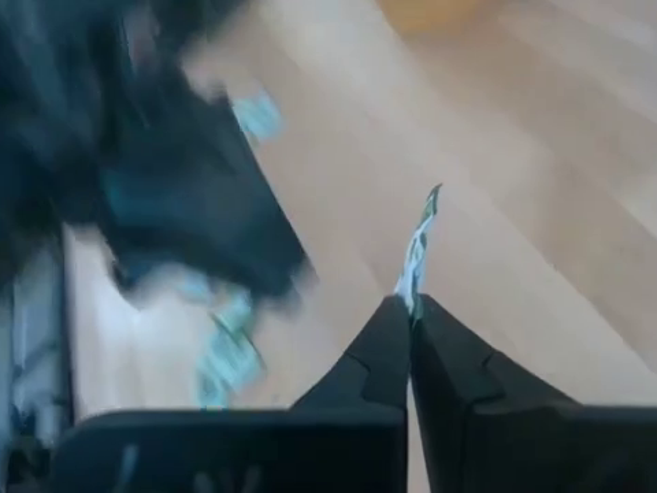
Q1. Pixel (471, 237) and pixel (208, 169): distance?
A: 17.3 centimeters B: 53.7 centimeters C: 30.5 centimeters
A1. A

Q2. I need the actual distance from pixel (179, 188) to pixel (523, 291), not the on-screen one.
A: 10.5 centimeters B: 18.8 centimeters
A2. B

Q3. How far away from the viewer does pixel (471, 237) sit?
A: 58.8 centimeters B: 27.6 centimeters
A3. B

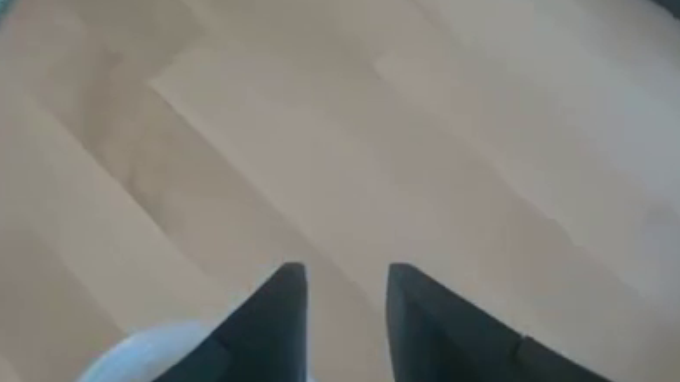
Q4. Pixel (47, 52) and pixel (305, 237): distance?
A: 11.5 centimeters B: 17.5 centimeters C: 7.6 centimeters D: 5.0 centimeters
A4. B

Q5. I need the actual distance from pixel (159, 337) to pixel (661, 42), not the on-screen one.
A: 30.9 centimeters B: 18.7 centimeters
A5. A

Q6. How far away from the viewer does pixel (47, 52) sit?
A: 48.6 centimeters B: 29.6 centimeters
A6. B

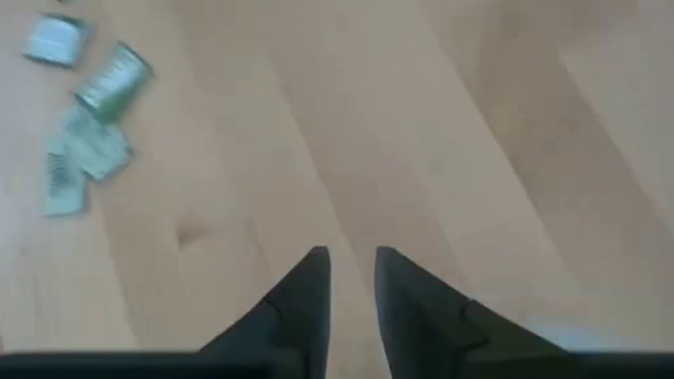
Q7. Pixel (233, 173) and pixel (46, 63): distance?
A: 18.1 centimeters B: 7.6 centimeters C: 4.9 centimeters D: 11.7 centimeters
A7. A

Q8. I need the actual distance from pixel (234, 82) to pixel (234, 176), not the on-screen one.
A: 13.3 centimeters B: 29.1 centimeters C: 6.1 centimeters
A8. C

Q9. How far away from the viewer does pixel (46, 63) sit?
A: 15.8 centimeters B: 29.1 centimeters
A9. B

